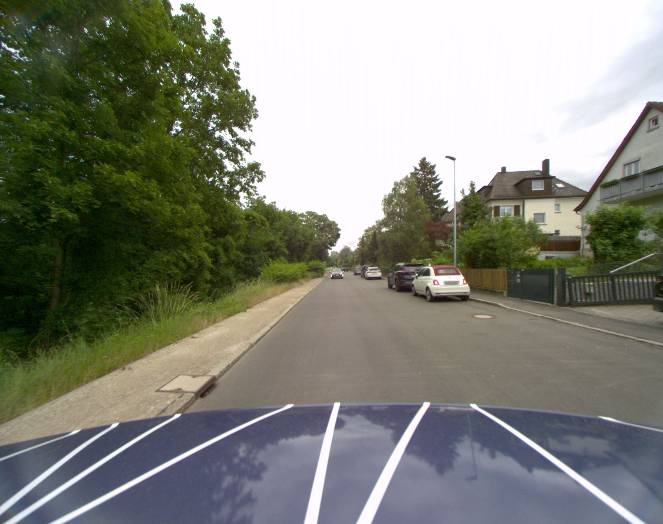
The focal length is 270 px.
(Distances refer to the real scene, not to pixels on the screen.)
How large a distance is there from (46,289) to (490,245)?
55.6 ft

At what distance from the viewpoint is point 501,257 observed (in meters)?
11.6

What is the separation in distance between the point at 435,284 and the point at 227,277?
16.1 metres

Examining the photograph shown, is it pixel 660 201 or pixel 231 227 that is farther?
pixel 231 227

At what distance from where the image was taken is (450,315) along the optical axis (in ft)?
27.5

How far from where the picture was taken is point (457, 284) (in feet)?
34.2

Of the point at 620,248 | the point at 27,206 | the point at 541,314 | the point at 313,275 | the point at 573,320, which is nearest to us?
the point at 27,206

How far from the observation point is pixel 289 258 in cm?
3493

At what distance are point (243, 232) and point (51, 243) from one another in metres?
16.2

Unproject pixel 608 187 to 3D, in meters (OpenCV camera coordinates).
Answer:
(17.20, -4.56, 16.19)

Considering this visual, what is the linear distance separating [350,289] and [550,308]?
12.6 meters

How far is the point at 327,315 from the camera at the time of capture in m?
9.21

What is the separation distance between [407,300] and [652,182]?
1499 centimetres

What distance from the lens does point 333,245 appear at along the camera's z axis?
77.9 m

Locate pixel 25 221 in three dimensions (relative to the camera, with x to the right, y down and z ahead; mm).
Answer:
(-6179, -803, 5548)

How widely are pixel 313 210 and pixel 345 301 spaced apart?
67.7 metres

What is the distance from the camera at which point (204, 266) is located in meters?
16.1

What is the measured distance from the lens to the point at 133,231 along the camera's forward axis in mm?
8432

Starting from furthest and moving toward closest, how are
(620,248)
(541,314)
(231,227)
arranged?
(231,227)
(620,248)
(541,314)

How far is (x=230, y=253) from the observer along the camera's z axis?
21.3 m

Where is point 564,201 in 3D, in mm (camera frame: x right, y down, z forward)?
(24541, -6293, 27520)

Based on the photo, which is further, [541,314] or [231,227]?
[231,227]

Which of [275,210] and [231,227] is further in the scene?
[275,210]
